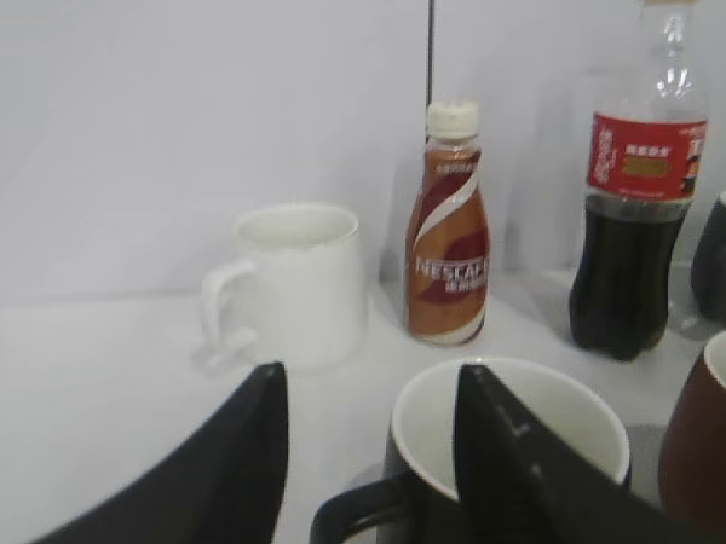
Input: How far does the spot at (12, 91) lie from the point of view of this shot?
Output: 40.7 centimeters
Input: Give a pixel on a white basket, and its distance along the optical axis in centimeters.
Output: not visible
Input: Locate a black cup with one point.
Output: (424, 516)
